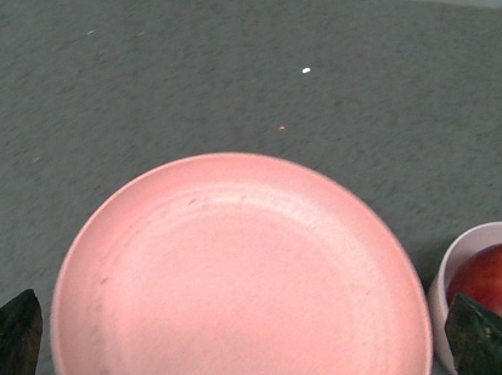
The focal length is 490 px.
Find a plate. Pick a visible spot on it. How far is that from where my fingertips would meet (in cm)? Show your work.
Where the fingertips would meet: pixel (244, 310), depth ≈ 10.2 cm
Plate: pixel (242, 348), depth ≈ 29.9 cm
Ahead = object depth - fingertip depth = 29.9 - 10.2 = 19.7 cm
Right of the fingertips ≈ 1.9 cm
Down from the fingertips ≈ 6.0 cm
Distance = √(ahead² + right² + down²) = √(19.7² + 1.9² + 6.0²) = 20.7 cm
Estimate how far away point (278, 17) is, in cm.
48.8
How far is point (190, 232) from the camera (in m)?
0.34
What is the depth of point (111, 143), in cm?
38.6
